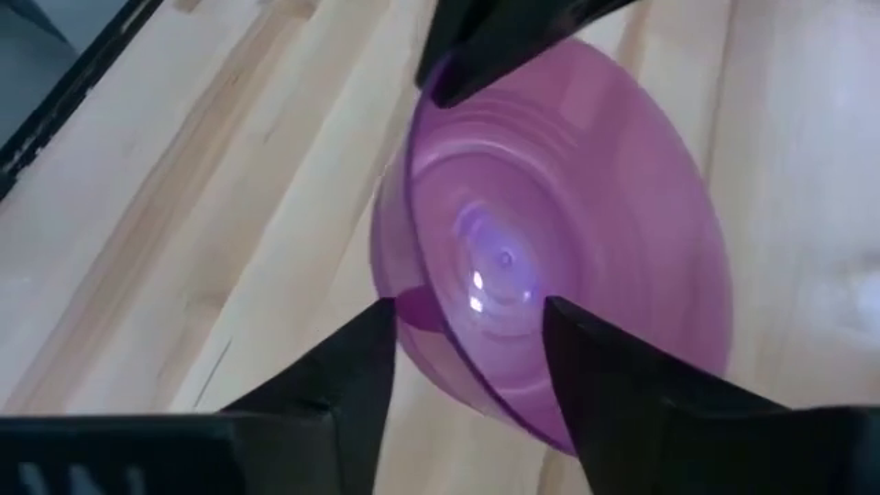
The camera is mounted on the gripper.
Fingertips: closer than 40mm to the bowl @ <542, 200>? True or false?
false
